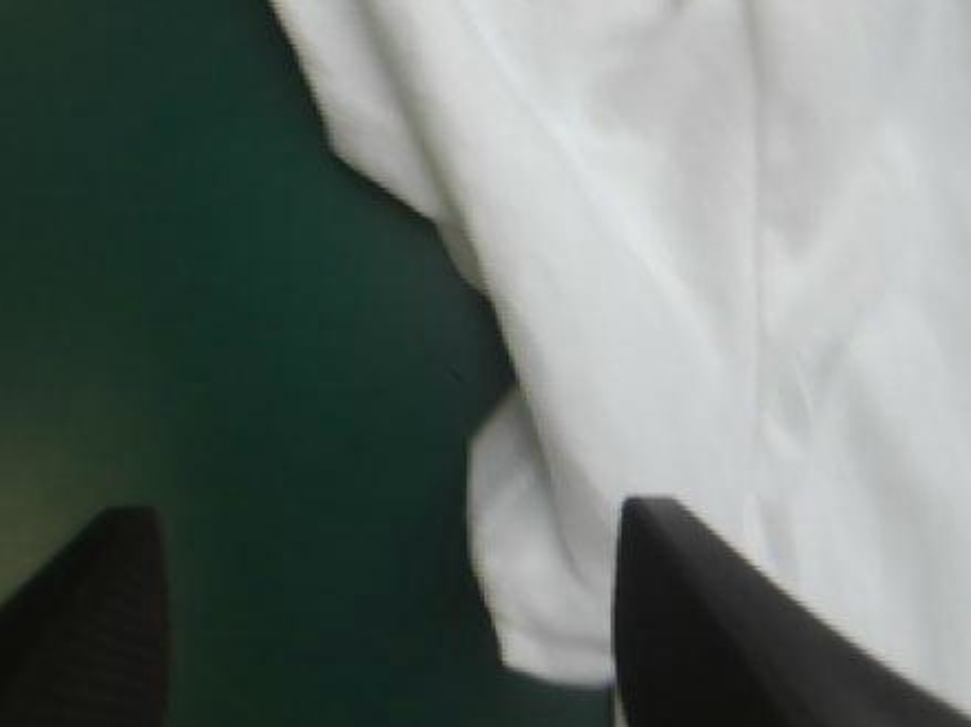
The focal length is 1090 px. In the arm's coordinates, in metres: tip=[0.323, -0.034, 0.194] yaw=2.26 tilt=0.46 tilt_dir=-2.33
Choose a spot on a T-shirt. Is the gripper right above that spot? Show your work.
T-shirt: at (731, 93)
Going straight down, the gripper lands at: (422, 485)
Offset right in the image ≈ 0.067 m
Offset up in the image ≈ 0.081 m
Image right, in the arm's axes = (cos(yaw), sin(yaw)) = (cos(2.26), sin(2.26)) = (-0.636, 0.772)
Image up, in the arm's axes = (-sin(yaw), cos(yaw)) = (-0.772, -0.636)
Move = offset right × image right + offset up × image up = 0.067 × (-0.636, 0.772) + 0.081 × (-0.772, -0.636) = (-0.105, 0.000) m
Target = tip + move = (0.323, -0.034) + (-0.105, 0.000) = (0.218, -0.034) m
Distance to move = √((-0.105)² + 0.000²) = 0.105 m
Lined up (within 0.02 m)? 0.105 ≥ 0.02, so no
